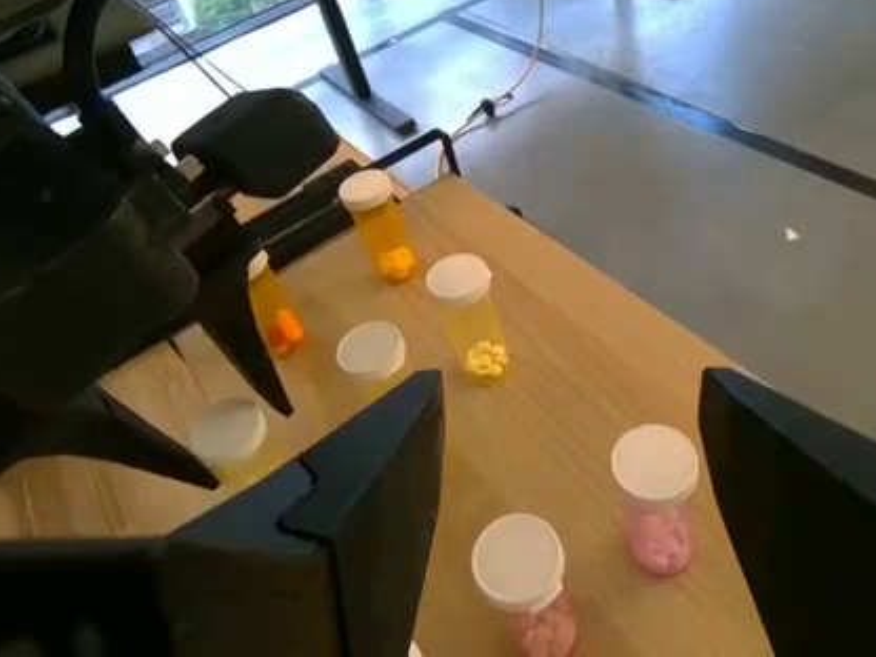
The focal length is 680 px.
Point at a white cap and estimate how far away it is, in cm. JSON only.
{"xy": [516, 550], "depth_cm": 19.6}
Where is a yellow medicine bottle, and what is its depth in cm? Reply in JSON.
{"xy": [367, 190], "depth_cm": 34.6}
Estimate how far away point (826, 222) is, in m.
1.76
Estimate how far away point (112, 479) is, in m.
0.51
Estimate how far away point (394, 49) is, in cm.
298.4
